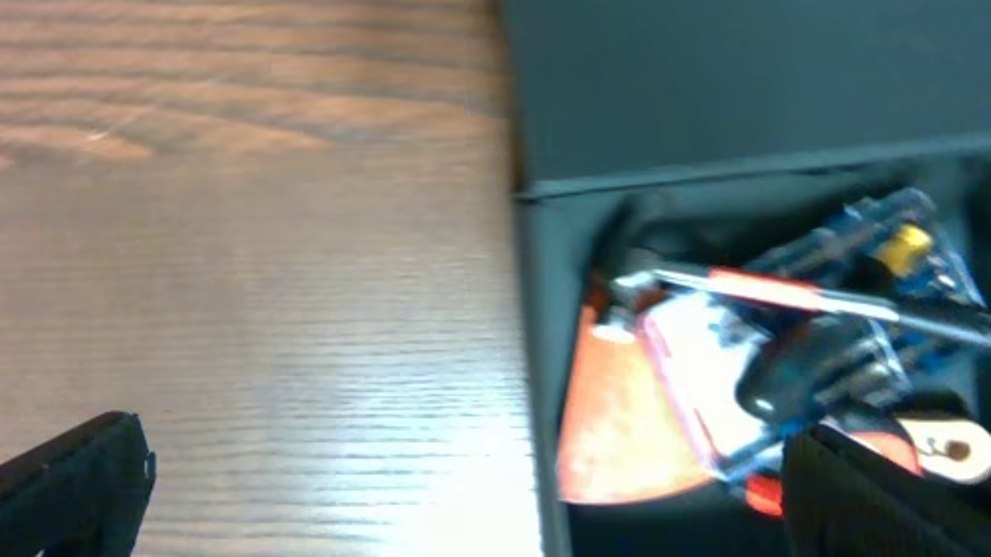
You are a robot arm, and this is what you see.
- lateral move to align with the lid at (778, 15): Right 10.8 cm.
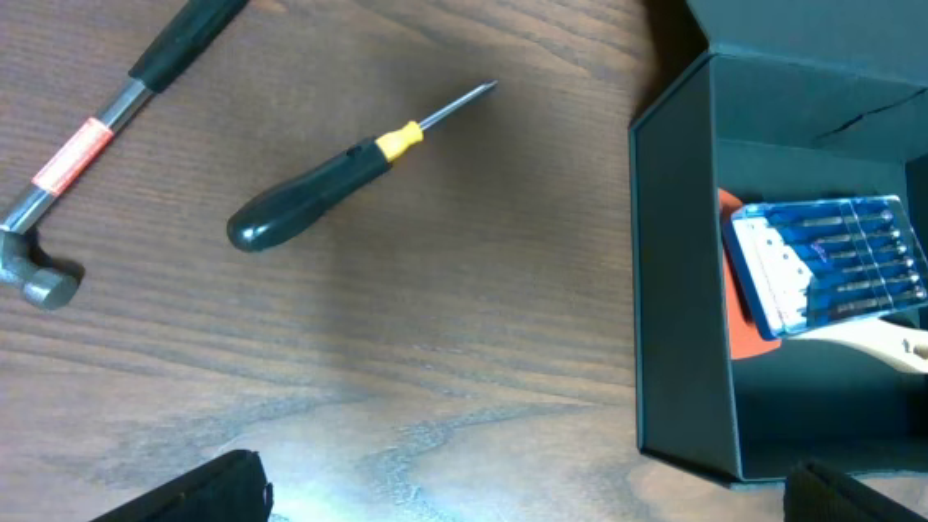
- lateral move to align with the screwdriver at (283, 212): Left 10.8 cm.
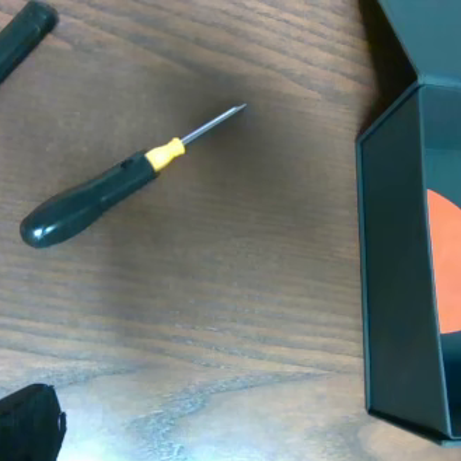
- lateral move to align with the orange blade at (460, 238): Right 11.9 cm.
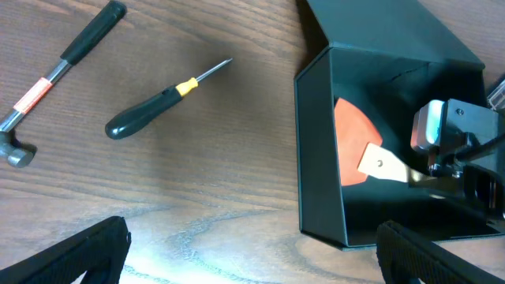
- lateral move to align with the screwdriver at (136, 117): Left 11.2 cm.
